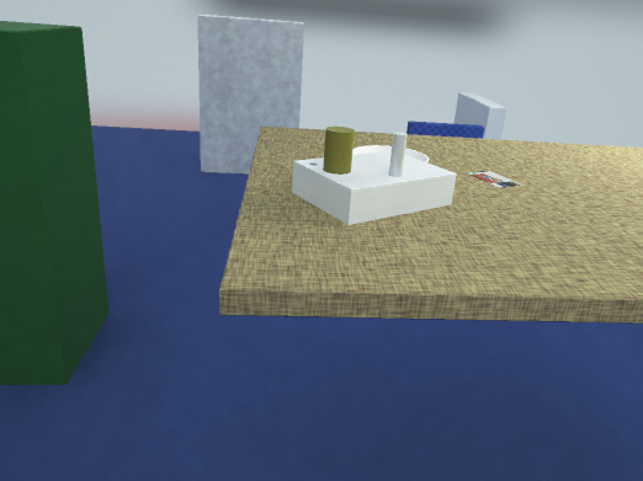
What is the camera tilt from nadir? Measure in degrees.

66°

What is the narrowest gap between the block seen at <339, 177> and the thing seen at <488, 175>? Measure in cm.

13.7 cm

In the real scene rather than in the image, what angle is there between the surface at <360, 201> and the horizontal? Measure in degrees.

90°

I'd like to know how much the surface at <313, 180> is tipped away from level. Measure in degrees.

89°

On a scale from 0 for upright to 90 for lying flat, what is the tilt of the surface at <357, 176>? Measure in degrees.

89°

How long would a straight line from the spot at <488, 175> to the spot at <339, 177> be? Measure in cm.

35.3 cm

